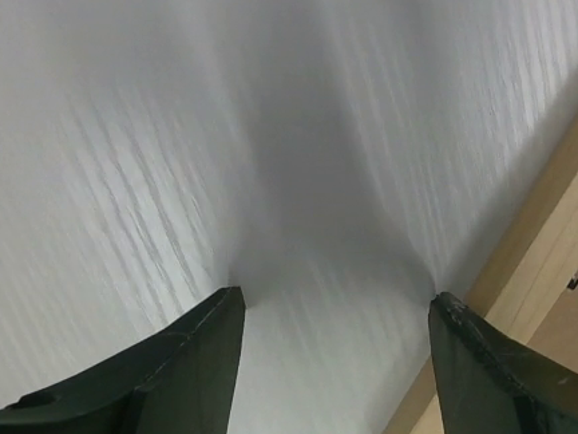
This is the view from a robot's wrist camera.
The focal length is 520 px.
What's the depth to the spot at pixel (521, 26)? (in millimeters) Answer in JSON.
Answer: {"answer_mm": 119}
If I drew a straight line from the spot at pixel (559, 427) to the spot at pixel (495, 240), how long would it be? (in millimeters) Answer in JSON.
Answer: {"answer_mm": 87}
Tell me the distance from the camera to the spot at pixel (158, 383). (in millimeters) Answer in JSON.
Answer: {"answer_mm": 84}
